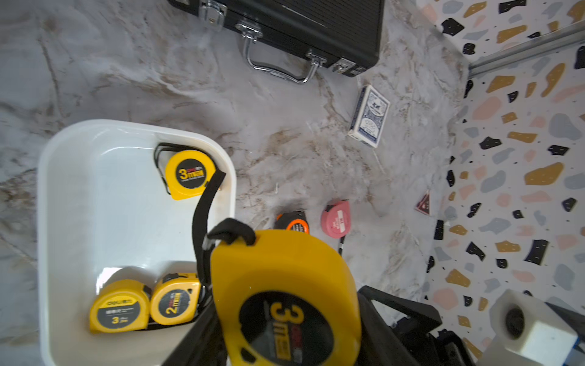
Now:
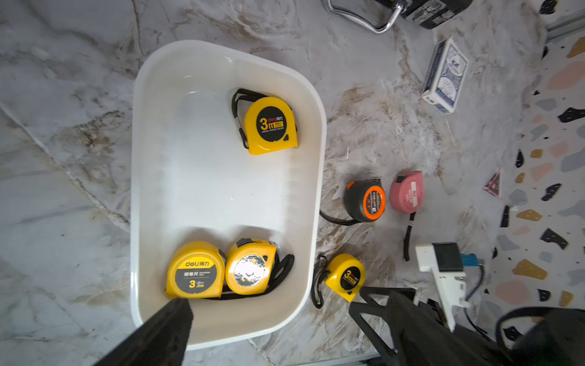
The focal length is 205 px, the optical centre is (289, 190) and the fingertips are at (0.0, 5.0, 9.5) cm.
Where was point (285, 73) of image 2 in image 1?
[192, 137]
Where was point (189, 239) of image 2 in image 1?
[114, 278]
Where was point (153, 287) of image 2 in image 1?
[76, 326]
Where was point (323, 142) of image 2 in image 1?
[233, 192]
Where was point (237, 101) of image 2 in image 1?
[159, 152]
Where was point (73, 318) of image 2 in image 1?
out of view
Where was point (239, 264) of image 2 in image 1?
[163, 299]
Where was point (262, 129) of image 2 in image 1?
[182, 178]
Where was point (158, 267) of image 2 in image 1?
[81, 306]
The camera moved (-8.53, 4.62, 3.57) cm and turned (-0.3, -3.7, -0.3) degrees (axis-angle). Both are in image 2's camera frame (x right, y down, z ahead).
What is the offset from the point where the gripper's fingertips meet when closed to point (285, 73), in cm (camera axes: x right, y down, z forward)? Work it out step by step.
In image 1: (192, 137)
Lens distortion: small
With the camera's turn undone = (192, 137) rotated by (0.3, 3.7, 0.3) degrees = (208, 137)
Disparity in x = 208 - 285 = -77 px
Pixels from centre = 208 - 289 = -81 px
Depth = (focal length * move right - pixels from centre * move ahead) / disparity = (205 * (-8.53) - (-81) * 3.57) / (-77) = (-1748.65 - (-289.17)) / (-77) = -1459.48 / (-77) = 19.0 cm
Right of the camera ≈ -0.3 cm
Down from the camera ≈ -10.2 cm
Offset = (right, down, depth) - fingertips = (-0.3, -10.2, 19.0) - (0.0, 5.0, 9.5) = (-0.3, -15.2, 9.5) cm
Would closing now pinch that exact spot? no
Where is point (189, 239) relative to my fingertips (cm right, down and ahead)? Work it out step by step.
In image 1: (114, 278)
Lens distortion: small
With the camera's turn undone = (114, 278) rotated by (0.3, 3.7, 0.3) degrees = (136, 272)
Disparity in x = 136 - 189 = -53 px
Pixels from centre = 136 - 289 = -153 px
Depth = (focal length * move right - pixels from centre * move ahead) / disparity = (205 * (-8.53) - (-153) * 3.57) / (-53) = (-1748.65 - (-546.21)) / (-53) = -1202.44 / (-53) = 22.7 cm
Right of the camera ≈ -11.0 cm
Down from the camera ≈ 5.0 cm
Offset = (right, down, depth) - fingertips = (-11.0, 5.0, 22.7) - (0.0, 5.0, 9.5) = (-11.0, 0.0, 13.2) cm
Would closing now pinch that exact spot? no
